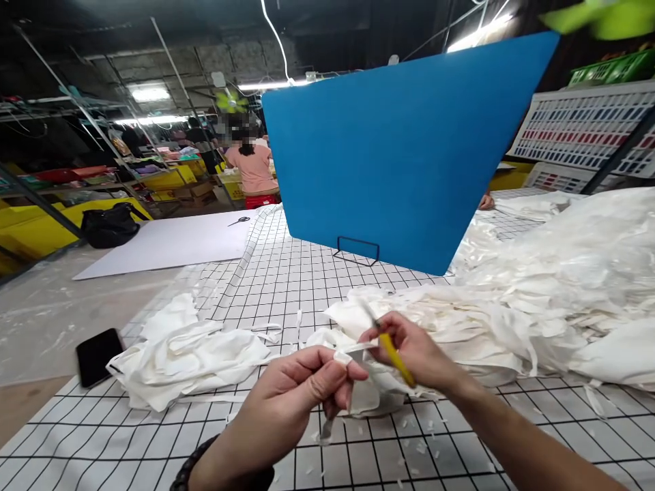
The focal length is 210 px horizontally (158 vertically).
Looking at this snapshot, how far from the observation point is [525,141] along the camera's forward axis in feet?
4.504

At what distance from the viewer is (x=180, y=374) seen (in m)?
0.399

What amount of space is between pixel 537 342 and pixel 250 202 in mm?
2403

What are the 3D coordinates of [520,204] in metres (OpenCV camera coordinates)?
(0.812, -0.232, 0.925)

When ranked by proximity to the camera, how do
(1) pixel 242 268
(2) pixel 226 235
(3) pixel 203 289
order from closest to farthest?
(3) pixel 203 289
(1) pixel 242 268
(2) pixel 226 235

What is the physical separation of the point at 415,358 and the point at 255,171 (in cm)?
226.6

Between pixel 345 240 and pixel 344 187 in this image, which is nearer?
pixel 344 187

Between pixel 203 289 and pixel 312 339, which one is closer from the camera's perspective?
pixel 312 339

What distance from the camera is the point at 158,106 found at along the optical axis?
17.047ft

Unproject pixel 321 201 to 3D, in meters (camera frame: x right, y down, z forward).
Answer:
(-0.019, -0.188, 0.687)

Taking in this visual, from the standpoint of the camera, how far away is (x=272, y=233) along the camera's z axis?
36.70 inches

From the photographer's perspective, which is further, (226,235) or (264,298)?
(226,235)

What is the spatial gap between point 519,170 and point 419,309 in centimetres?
181.4

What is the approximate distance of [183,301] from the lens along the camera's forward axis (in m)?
0.605

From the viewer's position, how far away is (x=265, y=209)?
3.784ft

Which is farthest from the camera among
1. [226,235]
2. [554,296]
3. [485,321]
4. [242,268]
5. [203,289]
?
[226,235]

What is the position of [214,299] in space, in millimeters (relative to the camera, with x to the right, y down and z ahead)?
(-322, 204, 601)

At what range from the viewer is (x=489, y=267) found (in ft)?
1.845

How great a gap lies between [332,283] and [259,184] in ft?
6.233

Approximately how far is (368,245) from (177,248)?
30.97 inches

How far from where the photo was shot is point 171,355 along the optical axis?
0.426 m

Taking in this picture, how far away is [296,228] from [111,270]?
718mm

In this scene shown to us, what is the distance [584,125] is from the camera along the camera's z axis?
3.481 feet
